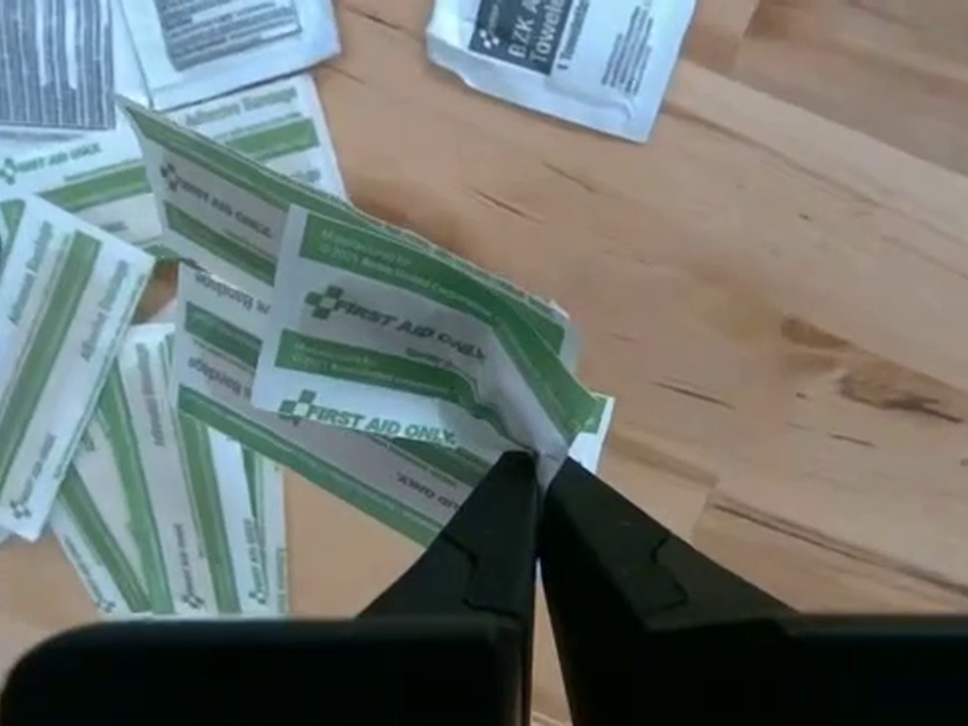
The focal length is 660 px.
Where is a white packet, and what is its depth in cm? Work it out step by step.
Pixel: (569, 57)
Edge pixels: (452, 71), (670, 71)
Size in the image = 670 − 452 = 218 px
Real size ≈ 5.1 cm
Distance = focal length × real size / size in the image = 660 × 5.1 / 218 = 15.4 cm
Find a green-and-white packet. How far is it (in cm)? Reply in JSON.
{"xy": [75, 273], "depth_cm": 17.1}
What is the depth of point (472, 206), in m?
0.16
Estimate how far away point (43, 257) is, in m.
0.17
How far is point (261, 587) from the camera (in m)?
0.19
